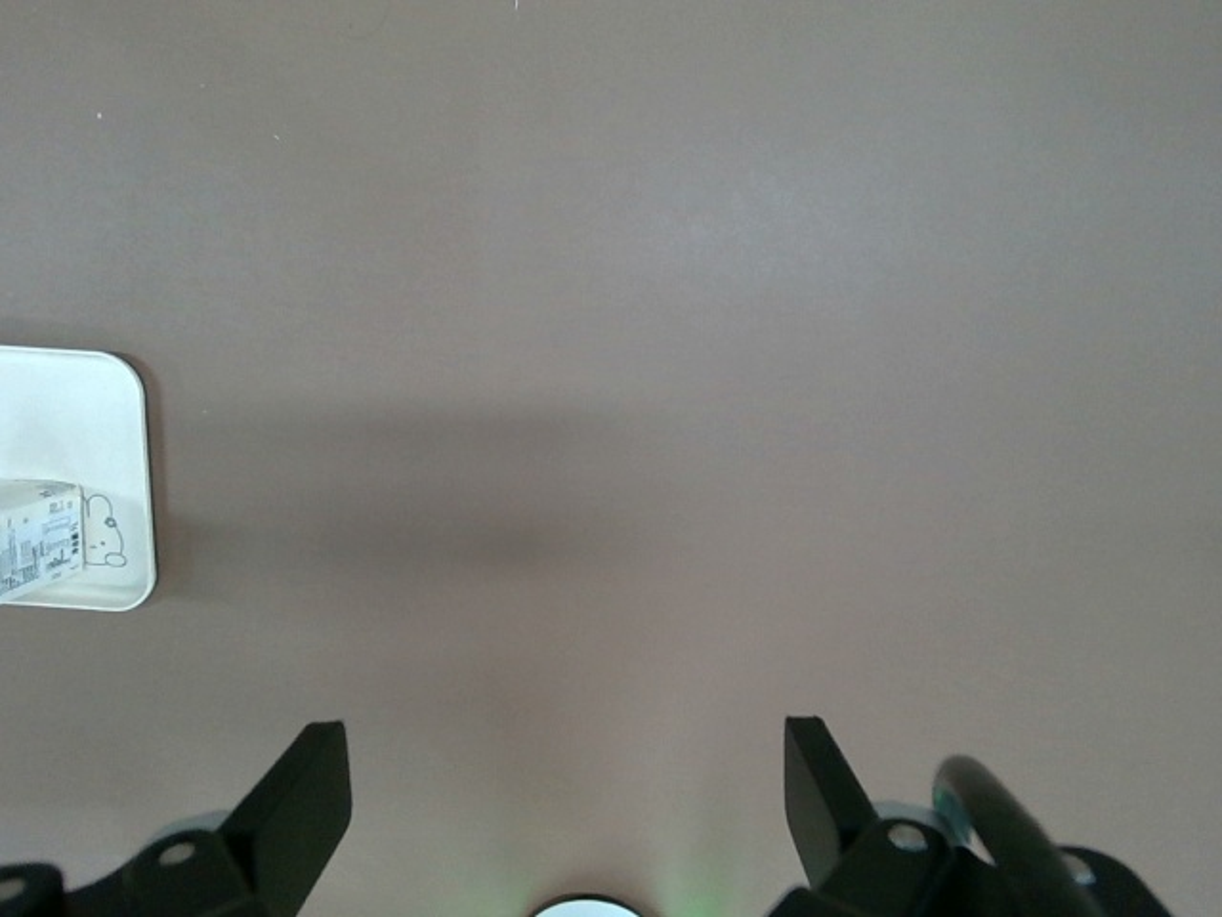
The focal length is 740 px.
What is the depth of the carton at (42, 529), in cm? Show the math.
Actual span ≈ 8.6 cm
Edges: (42, 480), (42, 587)
Apparent span = 587 − 480 = 107 px
Depth = focal length × actual span ÷ apparent span = 740 × 8.6 ÷ 107 = 59.5 cm
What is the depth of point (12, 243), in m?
0.573
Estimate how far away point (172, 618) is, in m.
0.632
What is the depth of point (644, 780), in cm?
64.9
